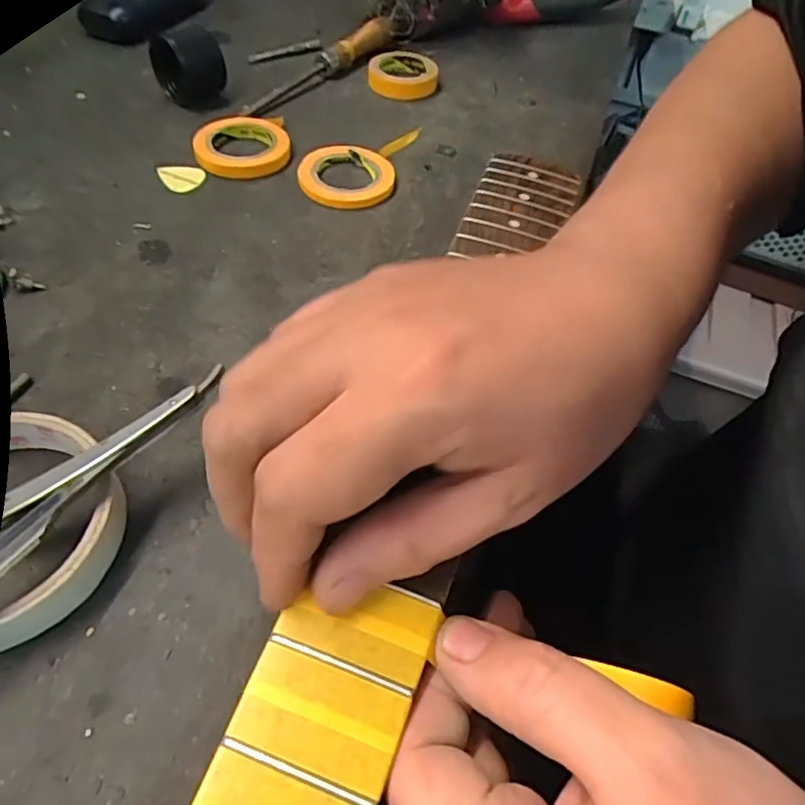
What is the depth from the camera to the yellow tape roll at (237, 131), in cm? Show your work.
Edges: (192, 148), (292, 148)
Real span across the line of sight ≈ 6.4 cm
Apparent span = 292 - 192 = 100 px
Focal length ≈ 580 px
Depth = focal length · real span / apparent span = 580 · 6.4 / 100 = 37.1 cm
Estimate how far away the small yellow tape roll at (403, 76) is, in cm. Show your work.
Edges: (367, 75), (439, 75)
Real span across the line of sight ≈ 5.5 cm
Apparent span = 439 - 367 = 72 px
Depth = focal length · real span / apparent span = 580 · 5.5 / 72 = 44.3 cm
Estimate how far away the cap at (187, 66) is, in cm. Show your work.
Edges: (174, 29), (200, 106)
Real span across the line of sight ≈ 5.5 cm
Apparent span = √((200 - 174)² + (106 - 29)²) = 81 px
Depth = focal length · real span / apparent span = 580 · 5.5 / 81 = 39.4 cm
